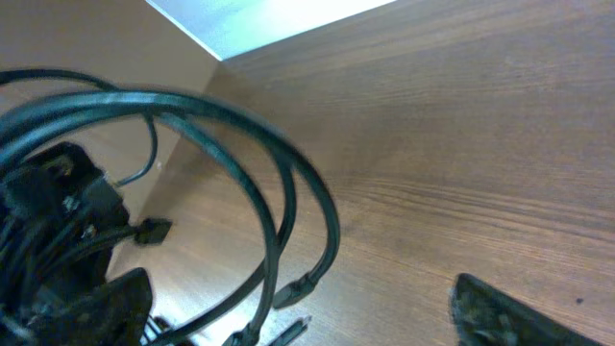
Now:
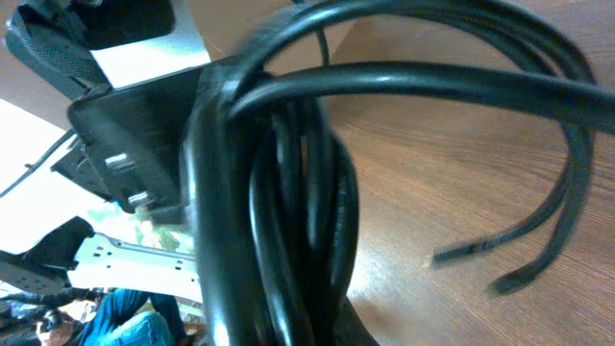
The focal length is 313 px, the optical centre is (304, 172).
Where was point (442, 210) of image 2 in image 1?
[308, 244]
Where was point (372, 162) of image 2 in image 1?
[244, 210]
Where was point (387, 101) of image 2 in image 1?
[250, 149]
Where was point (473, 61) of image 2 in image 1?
[313, 107]
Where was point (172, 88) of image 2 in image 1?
moved
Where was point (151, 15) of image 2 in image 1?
moved
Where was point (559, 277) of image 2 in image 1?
[399, 281]
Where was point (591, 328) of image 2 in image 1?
[423, 317]
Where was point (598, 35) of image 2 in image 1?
[389, 84]
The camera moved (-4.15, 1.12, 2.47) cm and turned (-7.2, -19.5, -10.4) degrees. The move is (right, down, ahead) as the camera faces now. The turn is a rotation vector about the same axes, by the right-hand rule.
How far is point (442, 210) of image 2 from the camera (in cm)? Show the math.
Same point in image 1: (308, 244)
Lens distortion: small
Corrected for the turn = (308, 244) rotated by (7.2, 19.5, 10.4) degrees = (407, 216)
Shift in x = 407 − 442 = -35 px
Pixels from centre = 407 − 304 = 103 px
Depth = (focal length × move right − pixels from centre × move ahead) / shift = (313 × (-4.15) − 103 × 2.47) / (-35) = (-1298.95 − 254.41) / (-35) = -1553.36 / (-35) = 44.4 cm
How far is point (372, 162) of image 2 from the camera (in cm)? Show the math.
Same point in image 1: (244, 210)
Lens distortion: small
Corrected for the turn = (244, 210) rotated by (7.2, 19.5, 10.4) degrees = (349, 169)
Shift in x = 349 − 372 = -23 px
Pixels from centre = 349 − 304 = 45 px
Depth = (focal length × move right − pixels from centre × move ahead) / shift = (313 × (-4.15) − 45 × 2.47) / (-23) = (-1298.95 − 111.15) / (-23) = -1410.1 / (-23) = 61.3 cm
